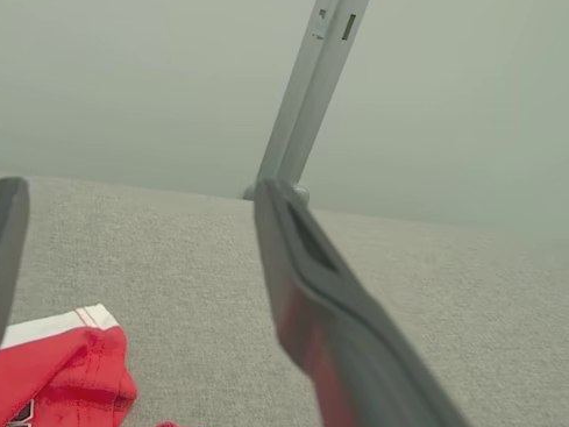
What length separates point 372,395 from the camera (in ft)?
0.240

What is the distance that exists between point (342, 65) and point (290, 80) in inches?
2.99

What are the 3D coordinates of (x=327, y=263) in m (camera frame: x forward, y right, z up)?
(0.092, 0.006, -0.007)

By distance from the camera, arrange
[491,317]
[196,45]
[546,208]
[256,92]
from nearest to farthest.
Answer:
1. [491,317]
2. [196,45]
3. [256,92]
4. [546,208]

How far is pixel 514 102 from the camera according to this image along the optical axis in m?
0.953

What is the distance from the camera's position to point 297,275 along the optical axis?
0.287 ft

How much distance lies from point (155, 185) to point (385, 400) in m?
0.780

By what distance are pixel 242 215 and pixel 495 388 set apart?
0.222 m

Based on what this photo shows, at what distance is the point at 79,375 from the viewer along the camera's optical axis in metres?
0.270

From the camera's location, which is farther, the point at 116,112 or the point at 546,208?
the point at 546,208

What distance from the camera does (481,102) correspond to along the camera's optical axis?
0.934m

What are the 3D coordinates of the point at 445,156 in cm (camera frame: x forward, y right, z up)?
(96.8, 23.7, 9.1)

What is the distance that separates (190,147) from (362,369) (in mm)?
757

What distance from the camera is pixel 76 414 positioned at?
0.867ft

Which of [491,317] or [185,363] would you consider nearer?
[185,363]

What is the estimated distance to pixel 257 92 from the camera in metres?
0.802

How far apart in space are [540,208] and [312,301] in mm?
1081

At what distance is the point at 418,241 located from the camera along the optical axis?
0.576 metres

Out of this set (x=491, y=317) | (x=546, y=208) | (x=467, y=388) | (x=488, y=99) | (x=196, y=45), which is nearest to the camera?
(x=467, y=388)

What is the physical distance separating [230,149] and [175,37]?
0.617 feet

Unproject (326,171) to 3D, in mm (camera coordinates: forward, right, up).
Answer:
(920, 60, 66)

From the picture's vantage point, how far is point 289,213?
0.100 meters

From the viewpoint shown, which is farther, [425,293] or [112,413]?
[425,293]
